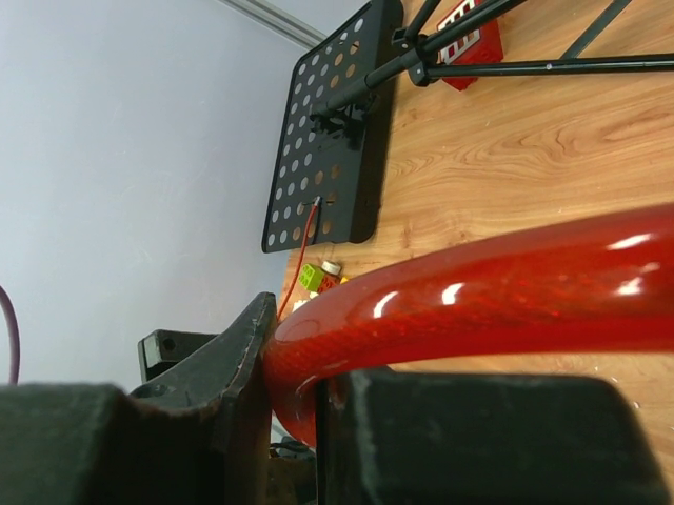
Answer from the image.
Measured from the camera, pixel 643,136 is 36 cm away.
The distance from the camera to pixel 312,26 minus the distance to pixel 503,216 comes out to 45 cm.
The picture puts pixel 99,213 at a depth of 73 cm.
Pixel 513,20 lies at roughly 51 cm from the camera.
